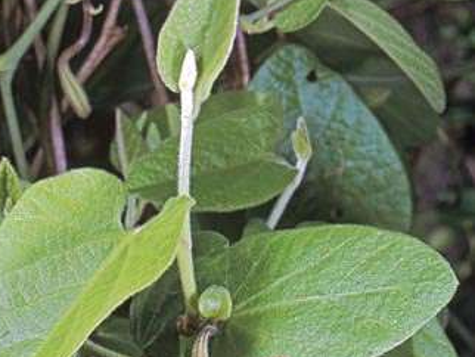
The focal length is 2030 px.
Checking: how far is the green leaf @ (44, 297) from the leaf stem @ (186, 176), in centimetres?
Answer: About 3.3 centimeters.
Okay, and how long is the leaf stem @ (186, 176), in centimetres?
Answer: About 4.5 centimeters.
